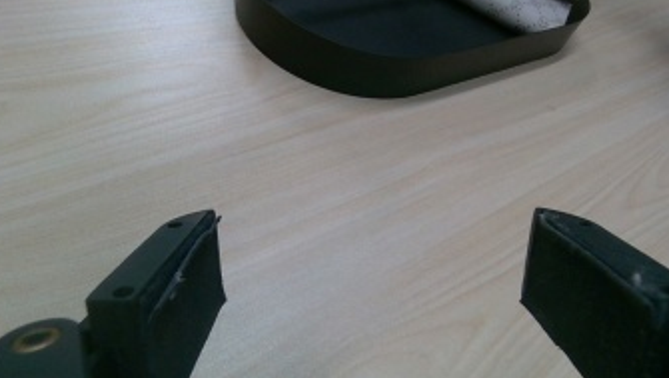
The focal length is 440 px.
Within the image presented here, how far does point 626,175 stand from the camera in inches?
10.70

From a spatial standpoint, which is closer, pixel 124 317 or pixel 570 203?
pixel 124 317

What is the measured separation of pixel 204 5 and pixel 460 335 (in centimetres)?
23.4

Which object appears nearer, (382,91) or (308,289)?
(308,289)

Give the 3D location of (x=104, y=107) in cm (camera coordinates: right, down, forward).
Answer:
(-10.6, -3.8, 20.0)

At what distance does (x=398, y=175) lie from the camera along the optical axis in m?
0.221

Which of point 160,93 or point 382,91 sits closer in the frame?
point 160,93

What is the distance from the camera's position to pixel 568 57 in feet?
1.143

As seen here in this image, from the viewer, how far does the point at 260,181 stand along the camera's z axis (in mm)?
197

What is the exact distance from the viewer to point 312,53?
0.766 ft

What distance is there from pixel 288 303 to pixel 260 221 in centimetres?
3.8

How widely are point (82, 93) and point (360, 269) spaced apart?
0.497ft

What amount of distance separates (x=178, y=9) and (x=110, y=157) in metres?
0.117

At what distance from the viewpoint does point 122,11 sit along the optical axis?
24.4 centimetres

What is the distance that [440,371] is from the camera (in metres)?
0.163

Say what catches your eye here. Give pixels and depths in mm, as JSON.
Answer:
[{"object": "black tray", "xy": [388, 67], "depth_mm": 237}]

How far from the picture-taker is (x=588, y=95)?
0.320 meters

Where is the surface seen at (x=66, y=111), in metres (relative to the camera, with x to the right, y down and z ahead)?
(-0.120, -0.035, 0.193)
